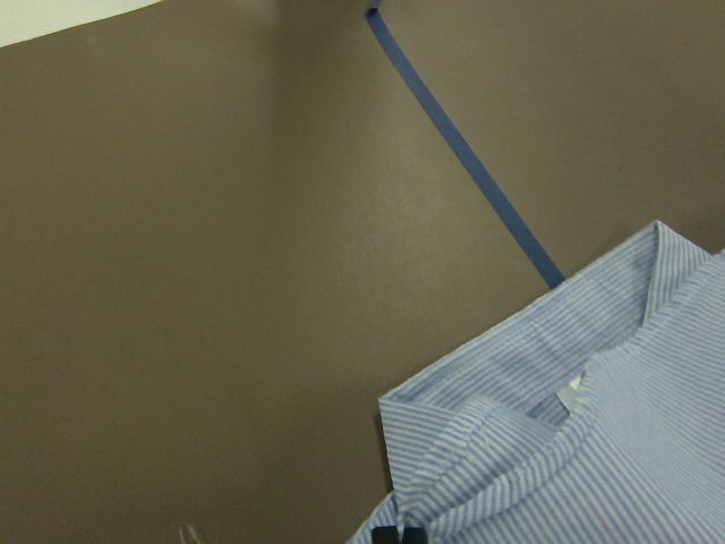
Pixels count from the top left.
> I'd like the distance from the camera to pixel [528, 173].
0.283 meters
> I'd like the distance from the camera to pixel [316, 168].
0.275 meters
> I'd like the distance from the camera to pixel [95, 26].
0.307 meters
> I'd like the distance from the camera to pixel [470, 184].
0.278 meters
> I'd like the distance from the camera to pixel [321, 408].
0.223 meters
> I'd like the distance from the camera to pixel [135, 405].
0.219 meters
